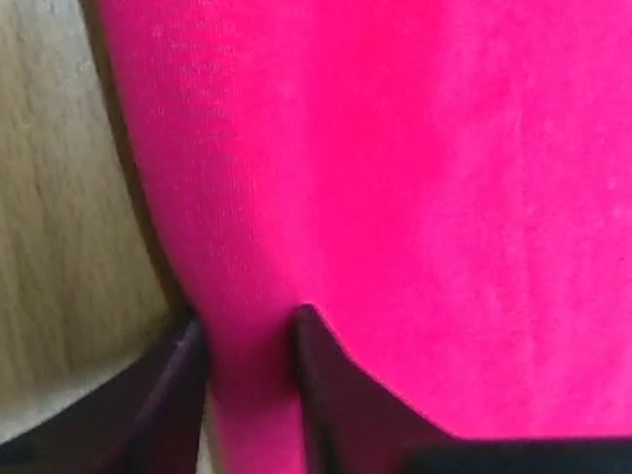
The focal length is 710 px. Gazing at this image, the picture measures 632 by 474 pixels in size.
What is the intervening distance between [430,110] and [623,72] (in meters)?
0.066

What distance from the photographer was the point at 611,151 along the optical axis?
0.638 ft

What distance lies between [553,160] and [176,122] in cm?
10.4

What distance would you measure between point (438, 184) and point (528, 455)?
134 mm

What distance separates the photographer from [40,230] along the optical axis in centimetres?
12.9

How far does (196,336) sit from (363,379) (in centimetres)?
3.9

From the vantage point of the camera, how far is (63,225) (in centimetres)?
13.1

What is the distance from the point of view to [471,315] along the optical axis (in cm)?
18.3

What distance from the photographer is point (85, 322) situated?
0.137 metres

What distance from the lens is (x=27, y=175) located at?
0.412ft

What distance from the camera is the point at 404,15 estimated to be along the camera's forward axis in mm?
149

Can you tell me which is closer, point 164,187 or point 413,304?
point 164,187

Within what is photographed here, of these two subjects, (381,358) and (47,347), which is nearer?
(47,347)

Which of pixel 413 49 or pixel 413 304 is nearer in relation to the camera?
pixel 413 49

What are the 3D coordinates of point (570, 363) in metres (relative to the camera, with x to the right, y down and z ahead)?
(0.073, 0.037, 0.209)

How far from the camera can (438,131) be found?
0.161 m

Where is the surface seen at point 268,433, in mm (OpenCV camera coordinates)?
(-11, 43, 155)

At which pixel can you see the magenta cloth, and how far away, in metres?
[469, 63], 0.160 metres
